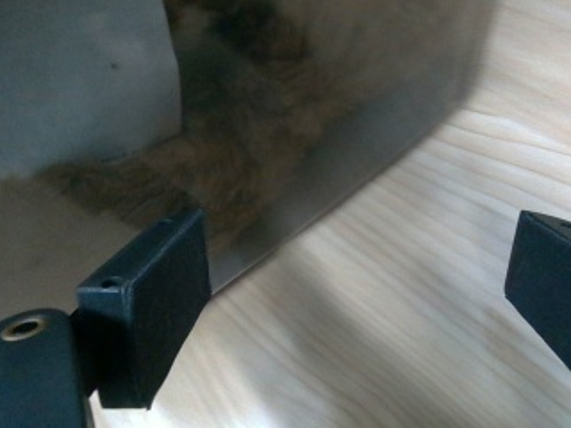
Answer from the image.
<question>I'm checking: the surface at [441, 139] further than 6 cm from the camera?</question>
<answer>yes</answer>
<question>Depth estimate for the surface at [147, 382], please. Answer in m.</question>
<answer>0.071 m</answer>
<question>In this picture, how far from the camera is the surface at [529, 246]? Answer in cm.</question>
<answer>8.4 cm</answer>
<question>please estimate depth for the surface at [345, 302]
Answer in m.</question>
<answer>0.129 m</answer>
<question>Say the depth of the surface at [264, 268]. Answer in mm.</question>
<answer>145 mm</answer>
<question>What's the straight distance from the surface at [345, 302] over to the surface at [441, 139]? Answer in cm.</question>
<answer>7.4 cm</answer>
